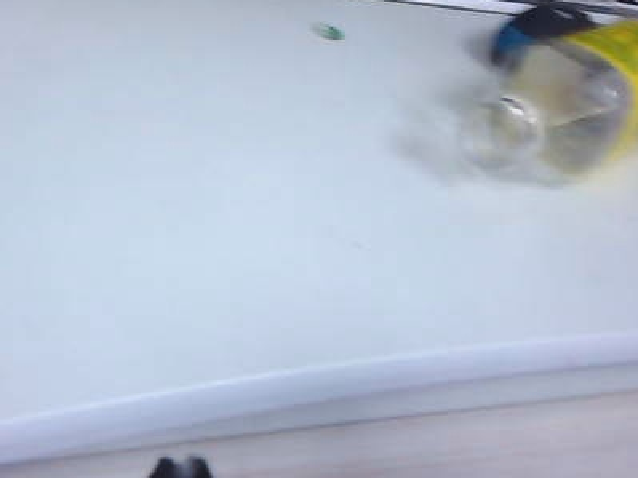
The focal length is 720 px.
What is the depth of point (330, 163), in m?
0.319
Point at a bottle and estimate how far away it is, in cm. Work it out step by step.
Location: (586, 95)
Edge pixels: (547, 41), (613, 159)
Apparent size = sqrt((613 - 547)^2 + (159 - 41)^2) = 135 px
Actual size: about 6.6 cm
Depth = focal length * actual size / apparent size = 720 * 6.6 / 135 = 35.2 cm
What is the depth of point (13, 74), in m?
0.318
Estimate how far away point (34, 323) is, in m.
0.213
